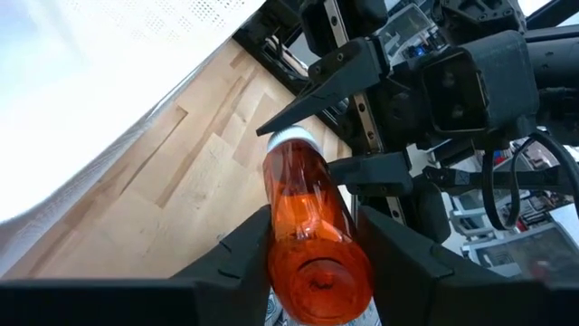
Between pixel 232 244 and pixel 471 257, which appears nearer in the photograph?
pixel 232 244

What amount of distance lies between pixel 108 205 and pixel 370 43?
0.906 ft

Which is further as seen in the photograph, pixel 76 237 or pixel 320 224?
pixel 76 237

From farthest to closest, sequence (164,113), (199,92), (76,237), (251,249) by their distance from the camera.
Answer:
(199,92), (164,113), (76,237), (251,249)

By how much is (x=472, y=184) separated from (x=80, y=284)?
0.849m

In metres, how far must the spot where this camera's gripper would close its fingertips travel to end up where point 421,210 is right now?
0.105

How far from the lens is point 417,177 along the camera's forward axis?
7.67 inches

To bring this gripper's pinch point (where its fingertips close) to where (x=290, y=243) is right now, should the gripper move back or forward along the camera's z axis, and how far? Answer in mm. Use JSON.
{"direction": "back", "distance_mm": 28}

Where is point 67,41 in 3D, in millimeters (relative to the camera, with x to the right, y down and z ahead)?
(-246, -136, 317)

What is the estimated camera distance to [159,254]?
0.971 ft

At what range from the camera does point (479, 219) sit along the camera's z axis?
2.296m

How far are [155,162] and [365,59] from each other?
27.7 centimetres

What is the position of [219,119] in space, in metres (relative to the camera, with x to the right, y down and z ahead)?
(-0.115, -0.072, 0.463)

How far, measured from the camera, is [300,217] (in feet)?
0.292

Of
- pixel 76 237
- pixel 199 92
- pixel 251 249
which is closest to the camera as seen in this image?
pixel 251 249

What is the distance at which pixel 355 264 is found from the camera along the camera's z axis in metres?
0.081

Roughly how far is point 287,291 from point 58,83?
0.356 meters

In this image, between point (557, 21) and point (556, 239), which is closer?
point (557, 21)

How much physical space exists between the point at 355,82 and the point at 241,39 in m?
0.524

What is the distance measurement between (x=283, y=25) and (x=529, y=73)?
21.85 inches

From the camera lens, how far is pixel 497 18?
0.659ft

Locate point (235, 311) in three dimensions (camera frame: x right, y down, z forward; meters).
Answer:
(-0.010, 0.027, 0.054)

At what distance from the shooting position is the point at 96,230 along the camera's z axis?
10.53 inches

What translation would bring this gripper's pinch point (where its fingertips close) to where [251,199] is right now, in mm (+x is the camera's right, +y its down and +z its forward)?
(-68, 30, 315)

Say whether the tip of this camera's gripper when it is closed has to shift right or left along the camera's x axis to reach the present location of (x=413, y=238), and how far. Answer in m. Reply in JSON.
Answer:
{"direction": "right", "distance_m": 0.022}

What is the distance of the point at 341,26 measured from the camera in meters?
0.184

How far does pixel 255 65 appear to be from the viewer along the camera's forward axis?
2.068 ft
